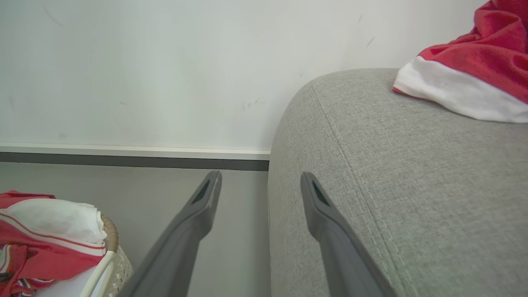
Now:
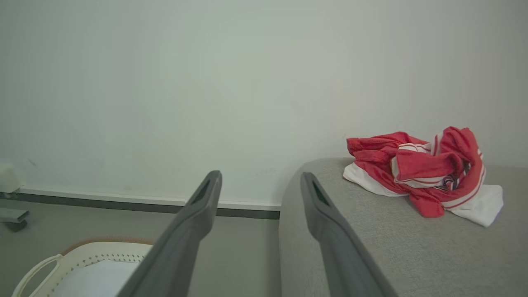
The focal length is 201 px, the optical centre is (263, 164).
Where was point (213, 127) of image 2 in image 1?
[158, 24]
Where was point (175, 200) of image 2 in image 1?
[128, 149]
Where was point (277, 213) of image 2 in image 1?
[266, 162]
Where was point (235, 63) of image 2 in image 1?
out of view
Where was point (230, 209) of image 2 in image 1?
[205, 159]
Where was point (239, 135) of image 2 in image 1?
[203, 40]
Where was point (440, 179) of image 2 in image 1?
out of view
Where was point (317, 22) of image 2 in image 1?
out of view
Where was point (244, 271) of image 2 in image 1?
[221, 240]
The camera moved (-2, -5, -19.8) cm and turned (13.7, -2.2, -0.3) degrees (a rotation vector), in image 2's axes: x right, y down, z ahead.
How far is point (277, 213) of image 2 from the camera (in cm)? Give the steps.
In image 1: (266, 162)
Lens distortion: small
Without the rotation = (266, 162) rotated by (-13.7, 2.2, 0.3) degrees = (274, 211)
Parallax in x = 274 - 277 = -3 px, too small to triangulate
Depth by eye ≈ 75.6 cm
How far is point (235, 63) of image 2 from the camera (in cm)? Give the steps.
In image 1: out of view, so can't triangulate
Depth by eye ≈ 52.2 cm
